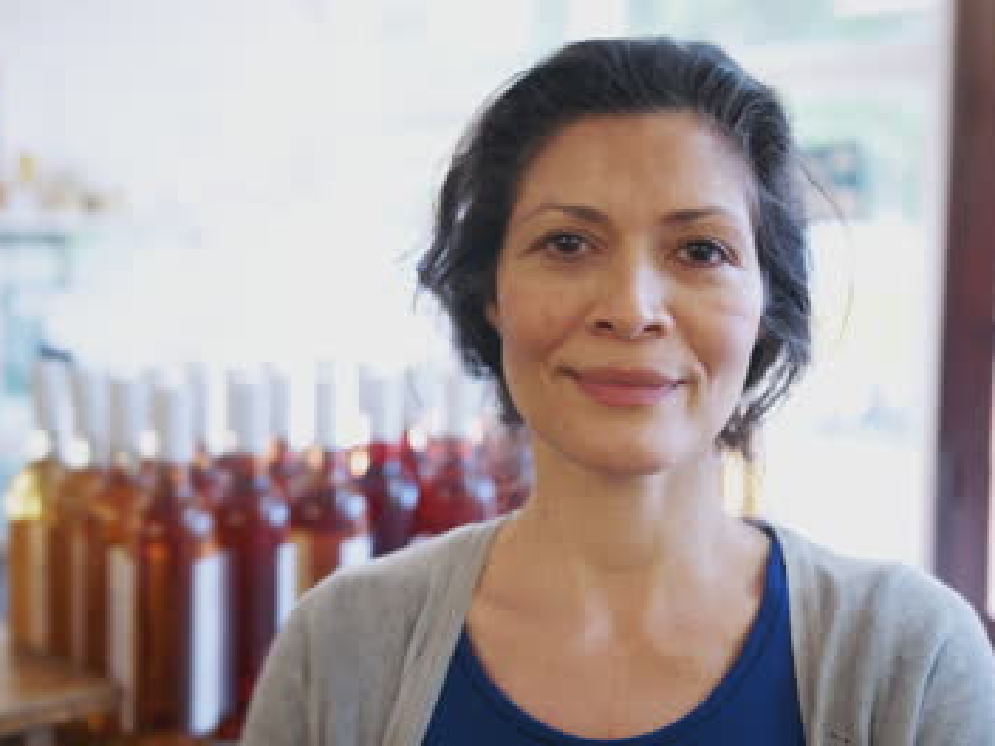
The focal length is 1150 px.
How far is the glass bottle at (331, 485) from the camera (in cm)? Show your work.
Endpoints: (317, 368), (336, 571)
Physical size ≈ 21.1 cm
Size in pixels = √((336 − 317)² + (571 − 368)²) = 204 px
Distance from the camera = focal length × physical size ÷ size in pixels = 1150 × 21.1 ÷ 204 = 118.9 cm
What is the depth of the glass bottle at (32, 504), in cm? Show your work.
Endpoints: (45, 356), (19, 646)
Physical size ≈ 32.1 cm
Size in pixels = √((45 − 19)² + (646 − 356)²) = 291 px
Distance from the camera = focal length × physical size ÷ size in pixels = 1150 × 32.1 ÷ 291 = 126.9 cm
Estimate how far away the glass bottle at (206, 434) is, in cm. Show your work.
Endpoints: (197, 362), (212, 507)
Physical size ≈ 15.3 cm
Size in pixels = √((212 − 197)² + (507 − 362)²) = 146 px
Distance from the camera = focal length × physical size ÷ size in pixels = 1150 × 15.3 ÷ 146 = 120.5 cm
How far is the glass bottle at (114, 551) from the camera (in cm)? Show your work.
Endpoints: (127, 380), (120, 729)
Physical size ≈ 36.3 cm
Size in pixels = √((127 − 120)² + (729 − 380)²) = 349 px
Distance from the camera = focal length × physical size ÷ size in pixels = 1150 × 36.3 ÷ 349 = 119.6 cm
